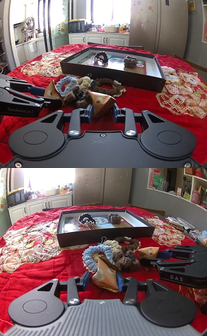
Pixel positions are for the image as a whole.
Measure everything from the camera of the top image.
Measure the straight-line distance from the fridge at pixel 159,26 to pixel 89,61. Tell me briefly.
125.3 cm or so.

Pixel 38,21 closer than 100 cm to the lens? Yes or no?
no

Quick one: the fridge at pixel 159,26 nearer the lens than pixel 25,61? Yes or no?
yes

